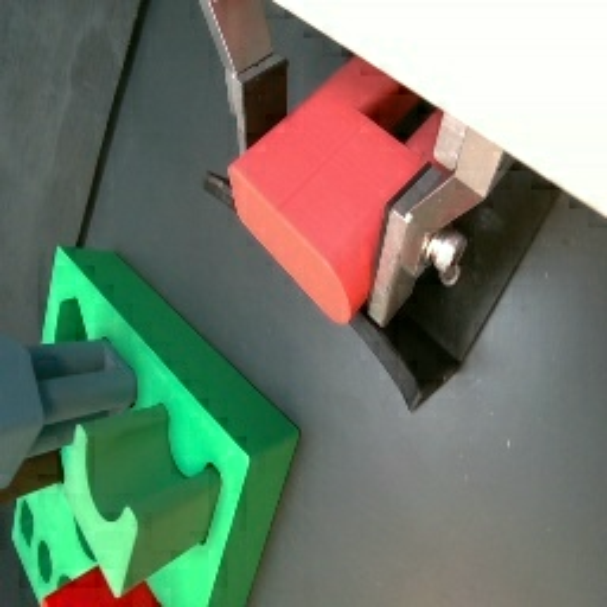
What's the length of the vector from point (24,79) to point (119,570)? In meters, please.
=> 0.317 m
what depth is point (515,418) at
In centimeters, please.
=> 17.0 cm
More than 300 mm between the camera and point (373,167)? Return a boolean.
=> false
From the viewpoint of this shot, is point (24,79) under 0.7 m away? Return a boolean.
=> true
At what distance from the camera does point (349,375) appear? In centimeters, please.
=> 21.7 cm
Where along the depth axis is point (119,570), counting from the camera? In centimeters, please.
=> 17.0 cm
